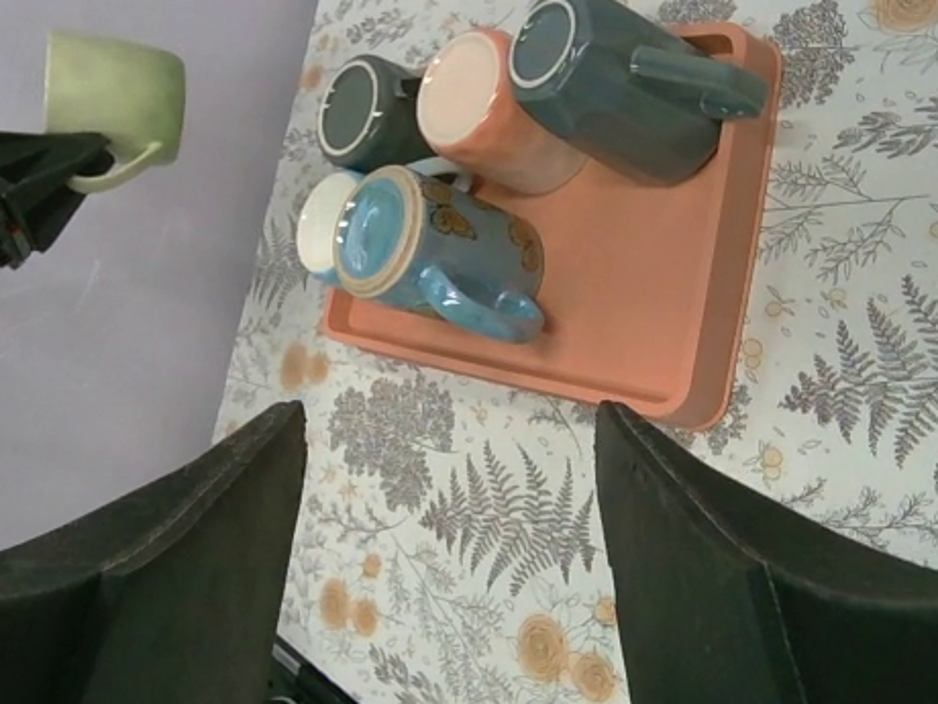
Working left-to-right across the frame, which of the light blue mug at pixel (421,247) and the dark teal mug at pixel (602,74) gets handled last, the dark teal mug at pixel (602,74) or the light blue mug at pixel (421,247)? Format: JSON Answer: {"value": "the dark teal mug"}
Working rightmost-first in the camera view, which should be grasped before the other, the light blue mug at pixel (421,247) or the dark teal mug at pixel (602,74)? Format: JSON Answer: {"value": "the dark teal mug"}
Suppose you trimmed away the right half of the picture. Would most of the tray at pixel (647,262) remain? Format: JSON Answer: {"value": "no"}
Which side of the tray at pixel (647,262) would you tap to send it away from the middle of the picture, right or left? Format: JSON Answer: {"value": "left"}
